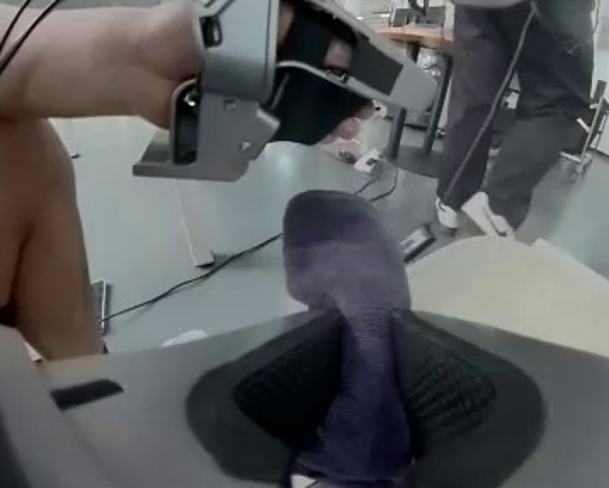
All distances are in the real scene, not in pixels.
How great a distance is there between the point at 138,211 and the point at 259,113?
97.5 centimetres

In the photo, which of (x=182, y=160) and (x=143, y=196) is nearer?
(x=182, y=160)

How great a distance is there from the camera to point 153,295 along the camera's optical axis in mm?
631

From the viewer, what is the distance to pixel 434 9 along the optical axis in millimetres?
2389

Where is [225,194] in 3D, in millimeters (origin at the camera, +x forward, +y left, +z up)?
(1030, 322, 189)

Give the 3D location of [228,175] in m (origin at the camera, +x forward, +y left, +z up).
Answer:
(0.140, 0.043, 0.036)

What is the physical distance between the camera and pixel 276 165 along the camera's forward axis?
4.222 ft

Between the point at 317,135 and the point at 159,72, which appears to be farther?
the point at 317,135

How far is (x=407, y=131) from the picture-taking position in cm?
206.4

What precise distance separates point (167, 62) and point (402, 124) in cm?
153.8

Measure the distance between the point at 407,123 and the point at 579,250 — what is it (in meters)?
1.967

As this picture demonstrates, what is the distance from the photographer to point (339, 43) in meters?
0.098

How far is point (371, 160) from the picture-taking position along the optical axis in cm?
131.1

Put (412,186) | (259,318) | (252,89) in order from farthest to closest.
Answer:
(412,186), (259,318), (252,89)

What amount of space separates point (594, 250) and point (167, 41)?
5.063 ft

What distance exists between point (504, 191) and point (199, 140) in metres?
0.826

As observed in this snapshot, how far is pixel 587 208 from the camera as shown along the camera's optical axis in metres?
1.051

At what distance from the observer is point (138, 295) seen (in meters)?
0.625

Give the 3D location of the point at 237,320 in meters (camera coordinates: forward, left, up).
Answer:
(0.593, 0.152, -0.172)

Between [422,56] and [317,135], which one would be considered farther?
[422,56]

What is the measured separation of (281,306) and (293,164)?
2.892 feet

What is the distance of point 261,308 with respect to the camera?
625mm

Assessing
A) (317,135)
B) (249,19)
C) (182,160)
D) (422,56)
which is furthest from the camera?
(422,56)
